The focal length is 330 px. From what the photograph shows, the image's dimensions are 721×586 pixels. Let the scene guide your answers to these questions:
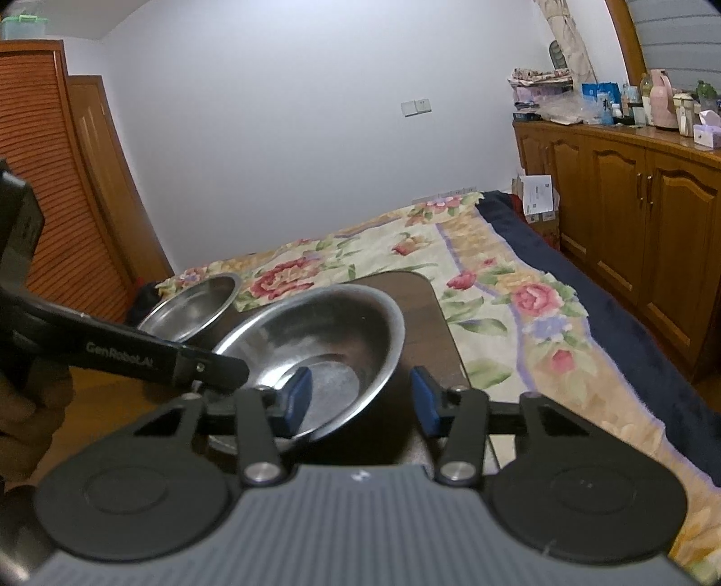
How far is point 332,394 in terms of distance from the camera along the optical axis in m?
0.177

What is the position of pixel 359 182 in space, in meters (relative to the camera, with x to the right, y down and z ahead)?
(-0.018, -0.694, 1.982)

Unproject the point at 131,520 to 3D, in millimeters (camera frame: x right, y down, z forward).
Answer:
(-37, 36, 34)

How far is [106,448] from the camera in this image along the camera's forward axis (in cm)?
5.0

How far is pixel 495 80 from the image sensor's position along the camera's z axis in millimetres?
1623

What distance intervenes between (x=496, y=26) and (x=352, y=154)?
1289 millimetres

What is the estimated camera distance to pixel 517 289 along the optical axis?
692 mm

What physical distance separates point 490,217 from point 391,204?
1.062 m

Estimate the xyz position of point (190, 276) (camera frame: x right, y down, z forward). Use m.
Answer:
(-0.767, -0.084, 1.350)

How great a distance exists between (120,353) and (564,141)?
67.66 inches

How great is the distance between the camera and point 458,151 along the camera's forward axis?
187.0cm

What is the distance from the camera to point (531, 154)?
5.473ft

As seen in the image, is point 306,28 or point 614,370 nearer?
point 614,370

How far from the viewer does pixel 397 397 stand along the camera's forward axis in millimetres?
173

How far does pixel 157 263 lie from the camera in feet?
6.767

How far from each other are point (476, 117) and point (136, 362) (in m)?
2.136

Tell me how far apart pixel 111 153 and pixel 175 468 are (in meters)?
2.529

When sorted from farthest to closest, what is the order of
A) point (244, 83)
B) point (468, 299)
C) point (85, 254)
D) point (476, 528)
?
point (244, 83) > point (85, 254) > point (468, 299) > point (476, 528)

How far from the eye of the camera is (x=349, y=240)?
1.263 m

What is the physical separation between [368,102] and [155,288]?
152.7cm

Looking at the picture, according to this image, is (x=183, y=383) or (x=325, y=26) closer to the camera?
(x=183, y=383)

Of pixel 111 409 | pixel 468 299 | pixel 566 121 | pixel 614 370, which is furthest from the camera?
pixel 566 121

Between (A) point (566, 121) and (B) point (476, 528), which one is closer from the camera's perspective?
(B) point (476, 528)
